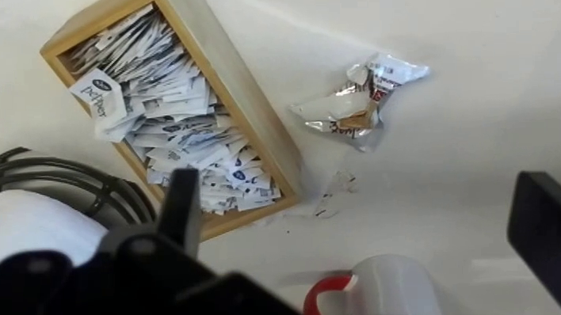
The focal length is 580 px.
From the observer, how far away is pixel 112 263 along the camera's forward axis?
0.368 ft

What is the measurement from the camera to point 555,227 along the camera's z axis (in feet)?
0.468

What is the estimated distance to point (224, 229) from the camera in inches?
16.53

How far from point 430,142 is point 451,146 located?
16 millimetres

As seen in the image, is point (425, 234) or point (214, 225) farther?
point (425, 234)

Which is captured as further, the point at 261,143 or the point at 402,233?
the point at 402,233

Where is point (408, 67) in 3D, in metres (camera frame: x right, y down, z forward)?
(0.082, -0.058, 0.379)

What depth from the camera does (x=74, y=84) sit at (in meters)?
0.351

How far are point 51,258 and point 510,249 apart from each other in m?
0.468

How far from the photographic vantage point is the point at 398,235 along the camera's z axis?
1.643ft

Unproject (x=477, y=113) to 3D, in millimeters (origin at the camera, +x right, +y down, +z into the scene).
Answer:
(143, -32, 433)

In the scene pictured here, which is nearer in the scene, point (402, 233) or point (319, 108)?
point (319, 108)

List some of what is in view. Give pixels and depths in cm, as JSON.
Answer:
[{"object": "wooden box", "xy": [236, 89], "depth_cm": 36.9}, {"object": "white counter", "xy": [525, 1], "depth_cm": 38.5}, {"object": "sauce packet", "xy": [364, 100], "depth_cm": 39.7}, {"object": "thin white sheet", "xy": [26, 1], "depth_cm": 38.5}]

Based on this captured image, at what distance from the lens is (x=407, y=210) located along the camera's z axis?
1.595 ft

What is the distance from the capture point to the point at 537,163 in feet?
1.499

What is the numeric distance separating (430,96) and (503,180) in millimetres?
99

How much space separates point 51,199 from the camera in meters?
0.431

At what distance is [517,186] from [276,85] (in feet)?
0.909
